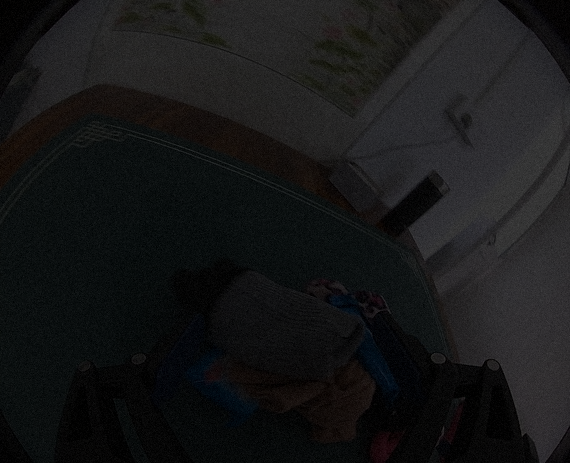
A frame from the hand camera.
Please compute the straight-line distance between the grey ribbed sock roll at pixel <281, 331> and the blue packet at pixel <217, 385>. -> The distance is about 54 mm.
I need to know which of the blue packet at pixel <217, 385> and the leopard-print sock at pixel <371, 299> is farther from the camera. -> Looks like the leopard-print sock.
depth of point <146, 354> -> The camera is 67 mm from point <146, 354>.
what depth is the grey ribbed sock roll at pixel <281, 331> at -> It's about 111 mm away.
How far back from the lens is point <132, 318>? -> It's 121 mm away.
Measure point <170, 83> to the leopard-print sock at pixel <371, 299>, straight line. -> Around 551 mm, point to point.
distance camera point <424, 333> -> 319 mm, roughly.
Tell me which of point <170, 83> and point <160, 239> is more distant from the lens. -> Point <170, 83> is the more distant one.
